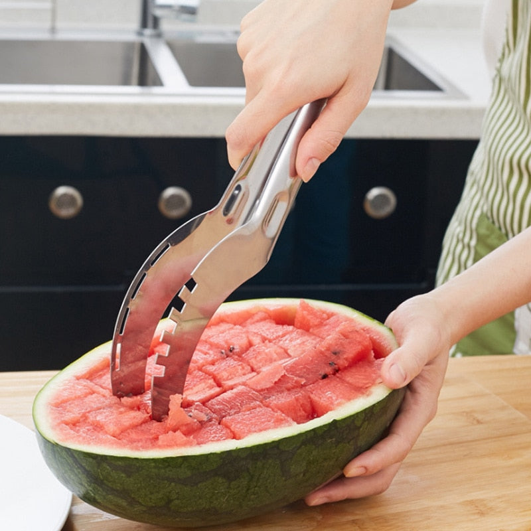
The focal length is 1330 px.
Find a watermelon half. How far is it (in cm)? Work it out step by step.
Pixel: (224, 458)
Endpoints: (52, 468), (402, 391)
Size in pixels = sqrt((402 - 52)**2 + (468 - 391)**2) = 358 px
True size ~ 21.5 cm
Distance from the camera = focal length * true size / size in pixels = 1330 * 21.5 / 358 = 79.9 cm
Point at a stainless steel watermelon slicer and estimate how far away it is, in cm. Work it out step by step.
Pixel: (206, 263)
Endpoints: (116, 393), (320, 101)
Size in pixels = sqrt((320 - 116)**2 + (393 - 101)**2) = 356 px
True size ~ 21.5 cm
Distance from the camera = focal length * true size / size in pixels = 1330 * 21.5 / 356 = 80.3 cm
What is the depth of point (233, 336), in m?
0.893
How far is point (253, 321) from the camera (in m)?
0.920
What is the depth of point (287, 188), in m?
0.794
